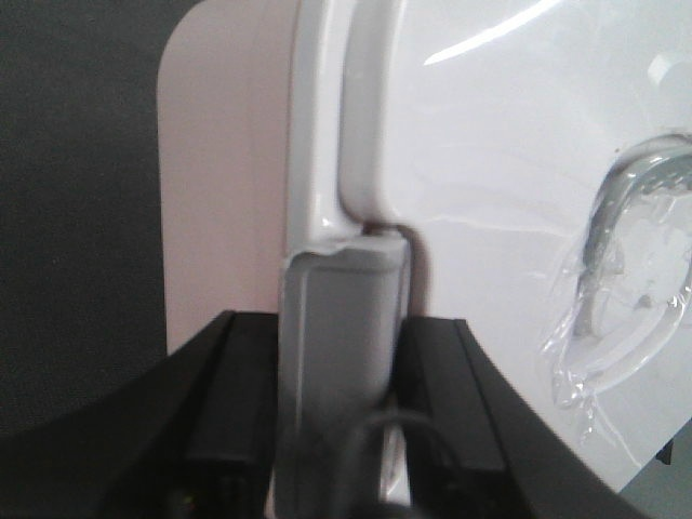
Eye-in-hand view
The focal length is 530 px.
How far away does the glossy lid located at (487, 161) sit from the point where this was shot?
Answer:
It's about 0.111 meters away.
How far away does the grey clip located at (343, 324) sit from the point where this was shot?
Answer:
It's about 0.092 meters away.
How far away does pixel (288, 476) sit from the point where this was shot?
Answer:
It's about 0.101 meters away.
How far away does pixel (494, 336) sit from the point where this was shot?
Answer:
It's about 0.133 meters away.
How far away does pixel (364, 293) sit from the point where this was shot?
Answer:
It's about 0.092 meters away.
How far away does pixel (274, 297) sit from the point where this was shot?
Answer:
It's about 0.110 meters away.
